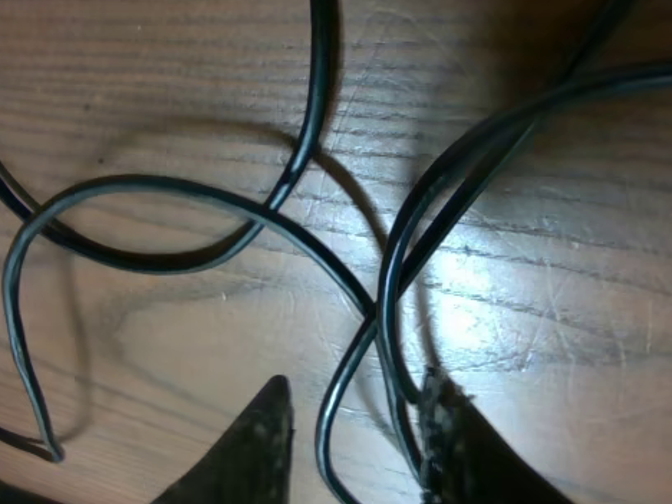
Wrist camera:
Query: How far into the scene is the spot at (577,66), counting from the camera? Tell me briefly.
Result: 9.3 cm or so.
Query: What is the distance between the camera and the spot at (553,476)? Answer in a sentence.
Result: It's about 15.0 cm away.
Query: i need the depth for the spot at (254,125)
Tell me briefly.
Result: Estimated at 12.3 cm.
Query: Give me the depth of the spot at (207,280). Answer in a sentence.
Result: That's 15.8 cm.
